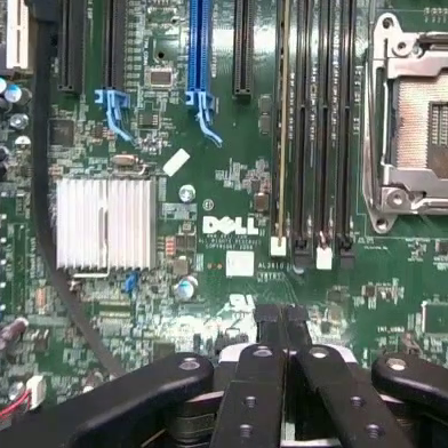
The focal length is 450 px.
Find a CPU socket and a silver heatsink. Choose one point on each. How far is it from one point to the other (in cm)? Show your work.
CPU socket: at (445, 113), depth ~ 21.1 cm
Silver heatsink: at (106, 216), depth ~ 21.0 cm
Offset in the image plane ~ 16.6 cm
Depth offset = 21.1 - 21.0 = 0.1 cm
Distance = sqrt(offset in the image plane**2 + depth offset**2) = sqrt(16.6**2 + 0.1**2) = 16.6 cm
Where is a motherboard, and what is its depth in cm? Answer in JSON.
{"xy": [297, 118], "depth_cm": 21.1}
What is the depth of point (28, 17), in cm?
20.0
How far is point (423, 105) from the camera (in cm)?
21.0
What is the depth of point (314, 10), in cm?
21.1
